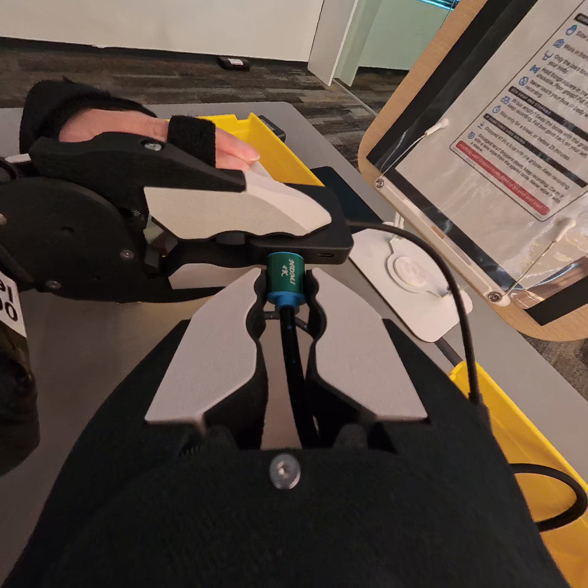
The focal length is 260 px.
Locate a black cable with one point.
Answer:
(450, 280)

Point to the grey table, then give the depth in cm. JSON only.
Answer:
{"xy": [94, 348], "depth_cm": 28.2}

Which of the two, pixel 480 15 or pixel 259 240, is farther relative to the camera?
pixel 480 15

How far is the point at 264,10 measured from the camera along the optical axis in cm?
232.2

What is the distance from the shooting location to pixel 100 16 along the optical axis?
5.895ft

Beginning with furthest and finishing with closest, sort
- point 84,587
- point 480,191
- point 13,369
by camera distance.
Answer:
point 480,191 → point 13,369 → point 84,587

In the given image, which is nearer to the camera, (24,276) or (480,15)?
(24,276)

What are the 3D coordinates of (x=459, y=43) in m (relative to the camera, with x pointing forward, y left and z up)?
(0.282, -0.180, 0.272)

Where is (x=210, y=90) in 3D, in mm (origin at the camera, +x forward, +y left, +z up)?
(2102, 689, 1676)

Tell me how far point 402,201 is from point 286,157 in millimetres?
192

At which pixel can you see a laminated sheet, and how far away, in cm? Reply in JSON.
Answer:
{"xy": [483, 145], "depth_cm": 28.4}

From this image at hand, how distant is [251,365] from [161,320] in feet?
0.926

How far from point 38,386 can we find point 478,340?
58.5 cm

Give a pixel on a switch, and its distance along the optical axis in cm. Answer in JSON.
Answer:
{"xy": [336, 238], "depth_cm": 14.8}

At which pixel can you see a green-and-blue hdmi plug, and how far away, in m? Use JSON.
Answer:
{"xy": [283, 273], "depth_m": 0.130}

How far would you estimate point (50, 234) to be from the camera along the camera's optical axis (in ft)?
0.344

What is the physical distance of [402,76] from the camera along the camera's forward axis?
3804 mm

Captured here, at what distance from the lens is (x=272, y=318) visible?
1.136ft

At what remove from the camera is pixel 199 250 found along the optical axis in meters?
0.142

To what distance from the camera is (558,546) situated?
0.901 feet

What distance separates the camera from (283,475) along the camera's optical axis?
5.4 centimetres

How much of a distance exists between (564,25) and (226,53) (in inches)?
122.69
